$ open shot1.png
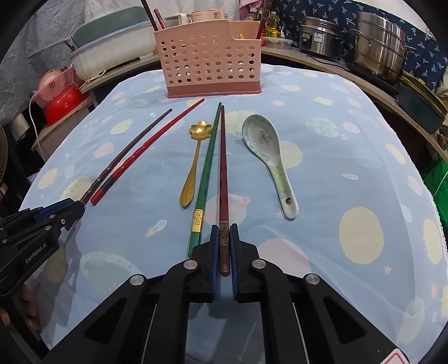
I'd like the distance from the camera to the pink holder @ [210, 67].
24.8 cm.

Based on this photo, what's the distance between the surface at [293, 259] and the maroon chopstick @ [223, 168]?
10.5 cm.

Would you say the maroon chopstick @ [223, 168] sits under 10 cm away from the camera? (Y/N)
N.

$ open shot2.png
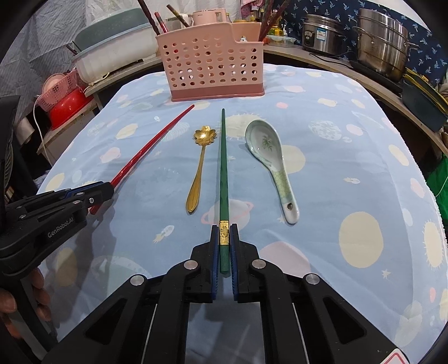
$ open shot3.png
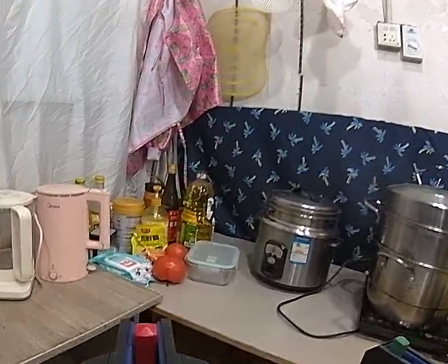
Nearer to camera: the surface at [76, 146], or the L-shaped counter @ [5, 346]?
The L-shaped counter @ [5, 346].

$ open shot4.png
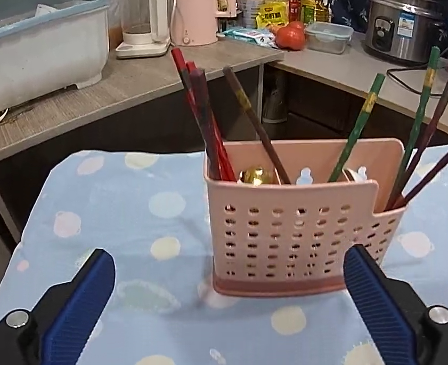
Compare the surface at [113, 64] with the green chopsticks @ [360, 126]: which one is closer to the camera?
The green chopsticks @ [360, 126].

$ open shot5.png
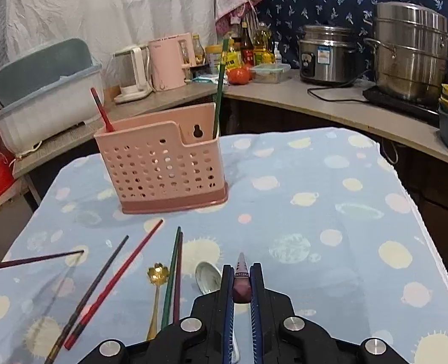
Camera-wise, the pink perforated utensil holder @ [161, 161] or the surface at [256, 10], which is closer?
The pink perforated utensil holder @ [161, 161].

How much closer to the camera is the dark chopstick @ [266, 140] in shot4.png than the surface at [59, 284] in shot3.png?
51.0 cm.

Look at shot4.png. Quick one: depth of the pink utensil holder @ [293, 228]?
26.8 cm.

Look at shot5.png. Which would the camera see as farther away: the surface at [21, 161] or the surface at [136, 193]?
The surface at [21, 161].

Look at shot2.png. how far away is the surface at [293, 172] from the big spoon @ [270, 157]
3.0 cm.

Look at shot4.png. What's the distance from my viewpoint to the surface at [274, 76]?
98.5 cm.

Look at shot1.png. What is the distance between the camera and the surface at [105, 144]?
22.3 cm.

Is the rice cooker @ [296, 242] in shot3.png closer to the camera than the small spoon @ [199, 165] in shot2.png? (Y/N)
N.

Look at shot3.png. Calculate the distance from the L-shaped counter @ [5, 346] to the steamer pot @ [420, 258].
89.8 cm.

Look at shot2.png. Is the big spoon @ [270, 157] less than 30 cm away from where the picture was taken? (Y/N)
Y.

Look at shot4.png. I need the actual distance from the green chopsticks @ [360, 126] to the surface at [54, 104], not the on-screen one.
56.6 cm.

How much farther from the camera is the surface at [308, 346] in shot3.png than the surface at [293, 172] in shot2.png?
57.0 cm.

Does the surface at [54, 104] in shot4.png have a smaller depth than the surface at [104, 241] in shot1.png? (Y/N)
N.

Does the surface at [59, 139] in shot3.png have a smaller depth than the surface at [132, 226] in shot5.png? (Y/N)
N.

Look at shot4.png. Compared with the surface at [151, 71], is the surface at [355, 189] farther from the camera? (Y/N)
N.

